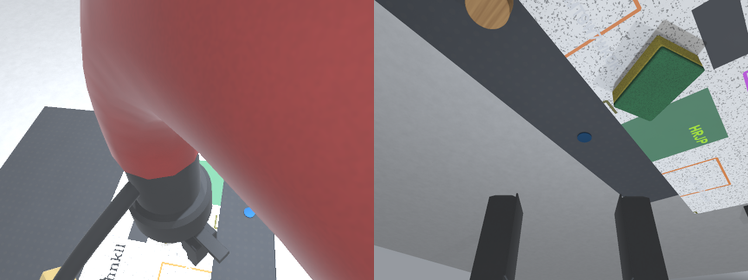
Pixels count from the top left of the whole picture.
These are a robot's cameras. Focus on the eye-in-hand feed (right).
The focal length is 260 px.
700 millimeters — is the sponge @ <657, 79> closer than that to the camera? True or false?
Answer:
True.
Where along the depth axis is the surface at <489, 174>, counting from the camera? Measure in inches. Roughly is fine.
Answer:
Roughly 82 inches.
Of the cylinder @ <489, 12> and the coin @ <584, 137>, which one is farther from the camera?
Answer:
The coin.
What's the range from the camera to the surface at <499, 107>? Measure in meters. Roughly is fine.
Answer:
Roughly 1.52 meters.
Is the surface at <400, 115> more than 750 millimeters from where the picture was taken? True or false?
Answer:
True.
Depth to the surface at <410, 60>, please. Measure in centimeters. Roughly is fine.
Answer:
Roughly 130 centimeters.
